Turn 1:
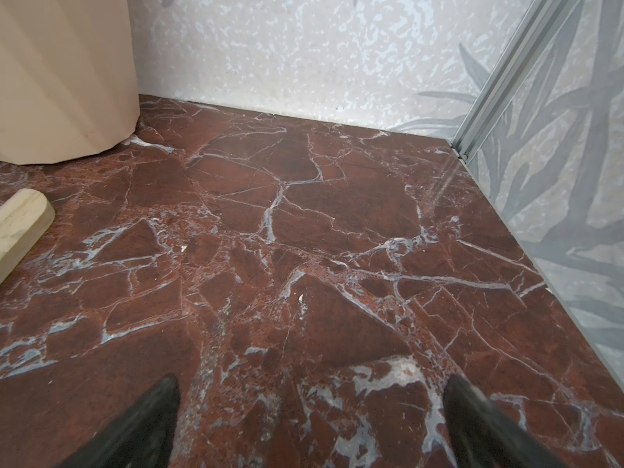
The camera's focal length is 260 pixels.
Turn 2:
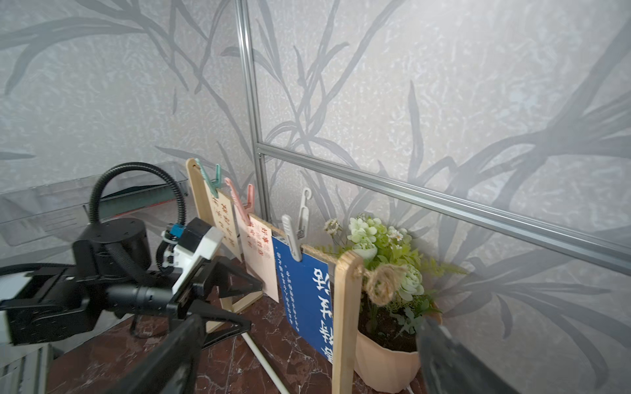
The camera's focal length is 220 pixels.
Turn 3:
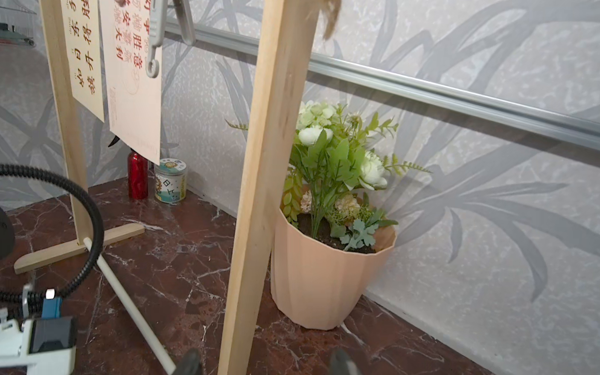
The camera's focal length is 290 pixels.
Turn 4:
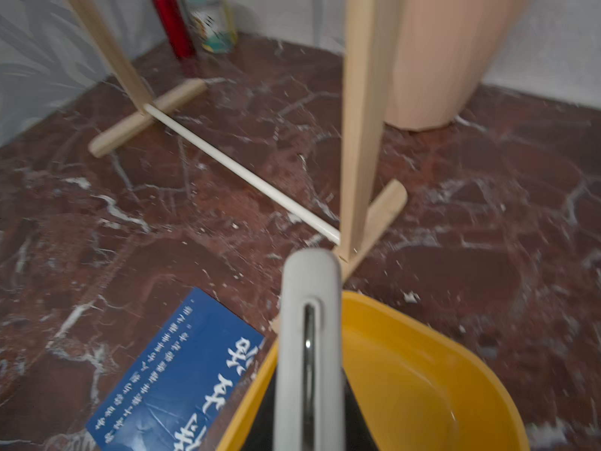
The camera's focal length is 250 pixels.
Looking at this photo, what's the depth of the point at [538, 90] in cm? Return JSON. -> {"estimate_cm": 42.6}
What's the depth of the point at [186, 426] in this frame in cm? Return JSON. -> {"estimate_cm": 22.1}
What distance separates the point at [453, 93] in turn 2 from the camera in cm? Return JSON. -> {"estimate_cm": 40.5}
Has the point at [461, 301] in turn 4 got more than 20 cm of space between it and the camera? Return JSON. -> {"estimate": true}
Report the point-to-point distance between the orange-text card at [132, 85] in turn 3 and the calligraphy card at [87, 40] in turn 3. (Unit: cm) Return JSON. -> {"estimate_cm": 10.8}
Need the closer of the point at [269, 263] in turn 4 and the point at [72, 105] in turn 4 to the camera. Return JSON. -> {"estimate": "point at [269, 263] in turn 4"}
